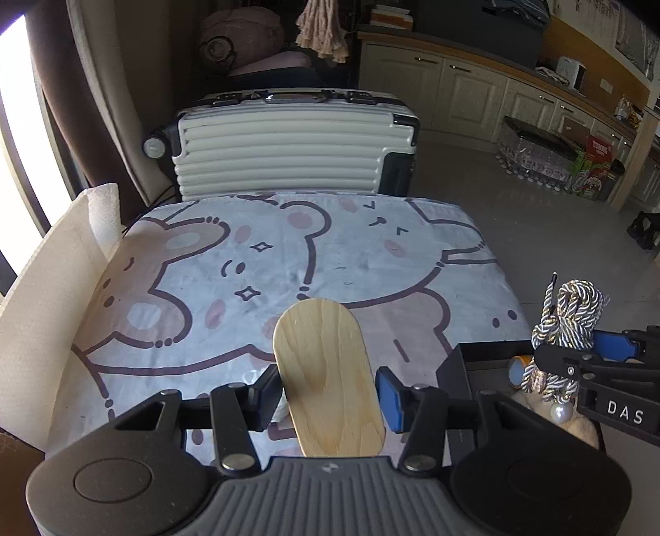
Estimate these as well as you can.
- Range to the surface at (397, 157)?
Options: 55 cm | 26 cm
- 55 cm
- Which one's further back, the surface at (136, 180) or the surface at (252, 339)?
Options: the surface at (252, 339) | the surface at (136, 180)
- the surface at (136, 180)
- From where the camera is, is the surface at (420, 75) the more distant one compared to the surface at (169, 205)?
Options: No | Yes
- Yes
- Judging from the image, how far is the surface at (420, 75) from the surface at (140, 226)?
Options: 252 cm | 125 cm
- 125 cm
- Compute the depth of the surface at (140, 226) in camera coordinates.
Options: 26 cm | 54 cm
- 54 cm
- need distance the surface at (169, 205) to the surface at (397, 157)
Options: 48 cm | 25 cm
- 48 cm
- depth of the surface at (387, 168)
Options: 57 cm | 28 cm
- 57 cm
